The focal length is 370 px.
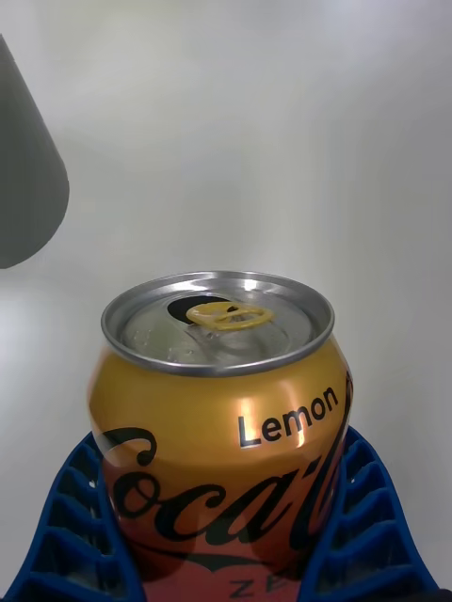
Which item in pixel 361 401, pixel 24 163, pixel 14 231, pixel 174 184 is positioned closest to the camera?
pixel 24 163

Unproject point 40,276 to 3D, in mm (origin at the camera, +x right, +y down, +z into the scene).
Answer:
(-170, -25, 341)

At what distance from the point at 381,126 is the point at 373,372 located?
26.4 cm

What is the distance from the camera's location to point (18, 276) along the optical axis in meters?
0.339

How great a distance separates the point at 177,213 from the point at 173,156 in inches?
2.41

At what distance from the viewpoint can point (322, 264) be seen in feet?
1.193

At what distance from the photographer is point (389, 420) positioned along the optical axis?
0.341m

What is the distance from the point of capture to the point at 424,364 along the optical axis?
0.353 m

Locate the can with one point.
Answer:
[222, 423]

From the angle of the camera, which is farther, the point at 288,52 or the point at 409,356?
the point at 288,52

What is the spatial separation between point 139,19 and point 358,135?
27.0cm

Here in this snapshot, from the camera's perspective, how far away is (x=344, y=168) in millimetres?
385

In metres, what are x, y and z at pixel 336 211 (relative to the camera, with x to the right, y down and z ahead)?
(0.114, -0.094, 0.376)

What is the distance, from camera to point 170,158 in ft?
1.221

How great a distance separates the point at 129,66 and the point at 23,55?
110mm

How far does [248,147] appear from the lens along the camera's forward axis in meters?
0.381

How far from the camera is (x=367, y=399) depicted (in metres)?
0.343

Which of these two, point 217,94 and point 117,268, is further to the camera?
point 217,94
